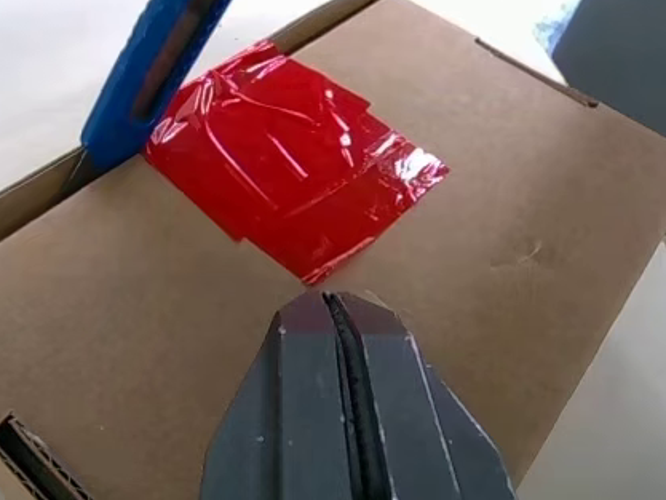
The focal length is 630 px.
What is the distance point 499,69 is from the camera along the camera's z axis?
6.33 inches

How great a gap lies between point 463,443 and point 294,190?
0.072m

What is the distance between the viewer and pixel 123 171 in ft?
0.397

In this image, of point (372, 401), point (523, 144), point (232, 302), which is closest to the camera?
point (372, 401)

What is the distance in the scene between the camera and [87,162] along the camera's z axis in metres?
0.121

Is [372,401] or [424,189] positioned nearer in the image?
[372,401]

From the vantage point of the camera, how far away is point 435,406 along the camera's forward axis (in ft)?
0.220

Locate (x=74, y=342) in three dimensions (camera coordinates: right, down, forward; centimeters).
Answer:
(-4.1, 1.5, 9.5)

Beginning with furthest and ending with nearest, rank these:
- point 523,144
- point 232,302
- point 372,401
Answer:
1. point 523,144
2. point 232,302
3. point 372,401

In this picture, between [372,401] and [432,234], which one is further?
[432,234]

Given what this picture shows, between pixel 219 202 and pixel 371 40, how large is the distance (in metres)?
0.066

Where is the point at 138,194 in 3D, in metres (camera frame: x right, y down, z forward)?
(-0.037, -0.011, 0.118)

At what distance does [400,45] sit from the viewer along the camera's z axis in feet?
0.527

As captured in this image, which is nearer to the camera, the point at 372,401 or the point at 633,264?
the point at 372,401

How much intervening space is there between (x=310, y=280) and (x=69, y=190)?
0.052m

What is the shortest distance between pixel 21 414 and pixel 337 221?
6.5 centimetres

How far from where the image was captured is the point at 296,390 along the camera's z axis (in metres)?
0.067

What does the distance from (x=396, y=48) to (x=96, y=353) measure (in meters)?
0.107

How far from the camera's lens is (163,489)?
8.5 cm

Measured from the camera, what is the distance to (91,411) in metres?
0.089

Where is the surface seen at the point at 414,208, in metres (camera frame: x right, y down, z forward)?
(0.016, -0.008, 0.129)

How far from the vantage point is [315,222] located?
0.121 metres

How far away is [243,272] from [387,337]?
0.041m
